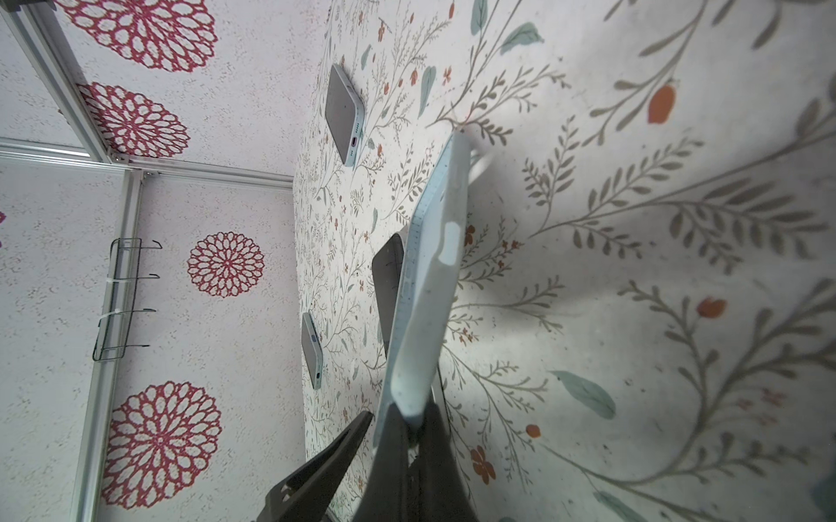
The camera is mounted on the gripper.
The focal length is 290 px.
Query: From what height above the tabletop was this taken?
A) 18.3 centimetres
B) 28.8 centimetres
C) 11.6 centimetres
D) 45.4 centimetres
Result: C
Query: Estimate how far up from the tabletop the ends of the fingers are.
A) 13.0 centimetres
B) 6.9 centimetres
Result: B
